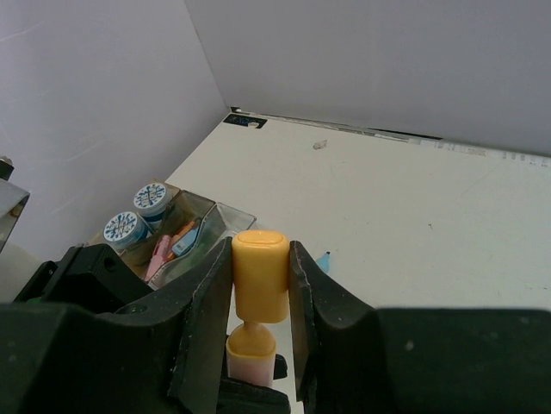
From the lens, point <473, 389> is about 0.030 m away.
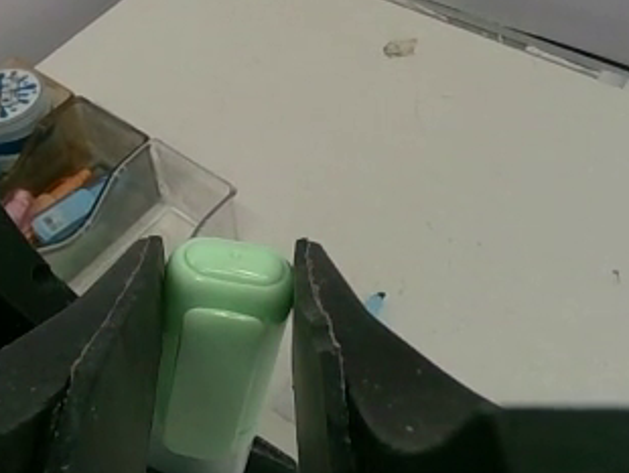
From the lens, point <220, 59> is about 0.687 m away.
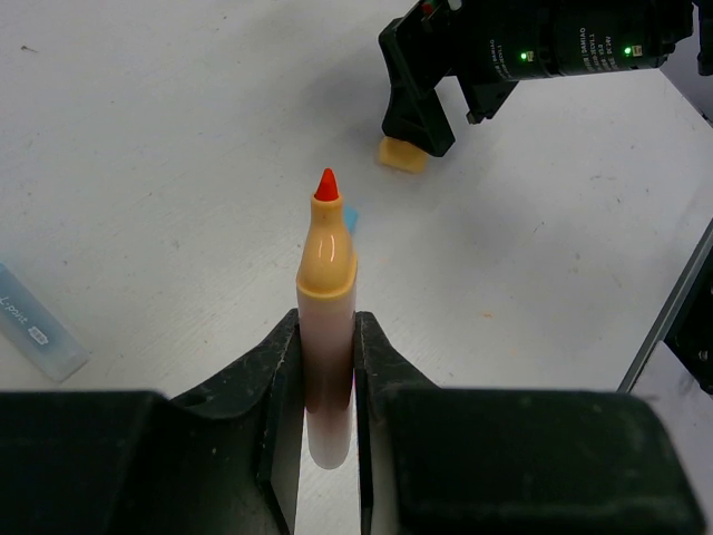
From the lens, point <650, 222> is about 0.476 m away.
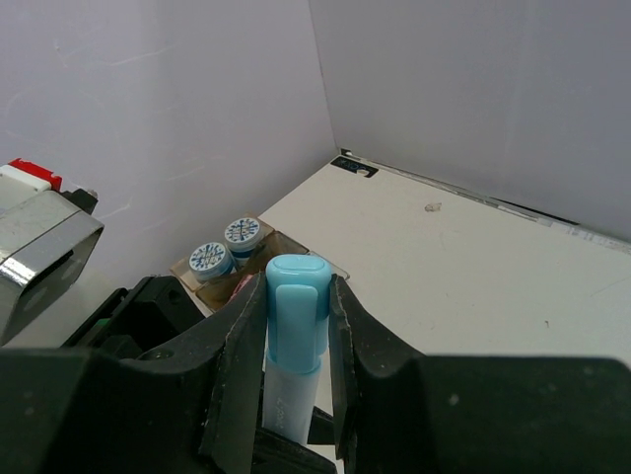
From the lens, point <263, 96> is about 0.708 m away.
